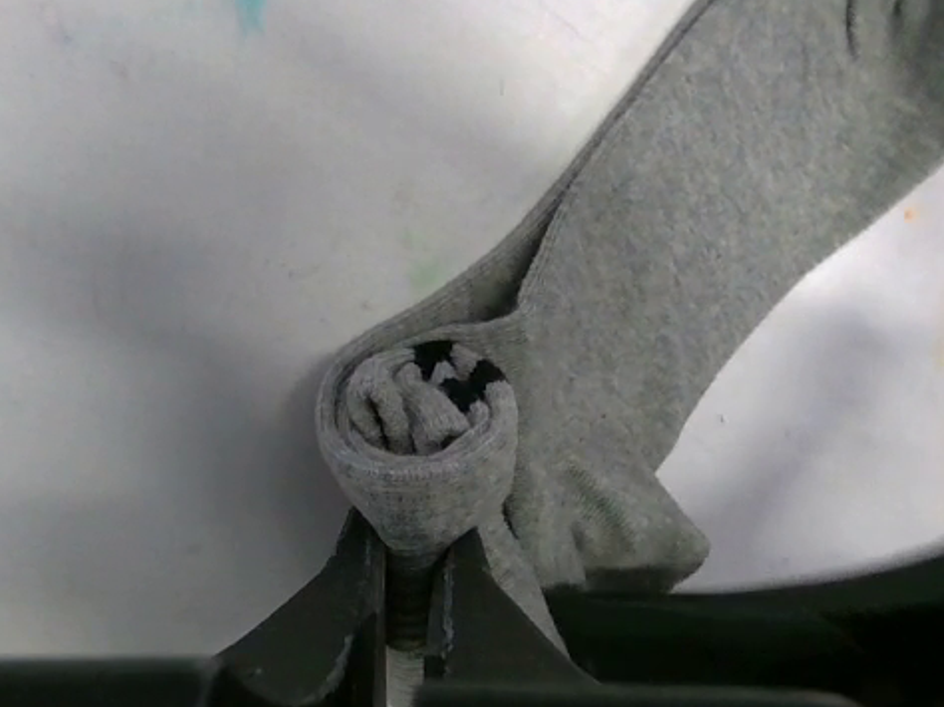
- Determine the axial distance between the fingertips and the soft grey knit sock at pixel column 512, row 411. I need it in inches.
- 0.6 in
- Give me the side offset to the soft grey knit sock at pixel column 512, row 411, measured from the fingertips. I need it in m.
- 0.016 m to the right
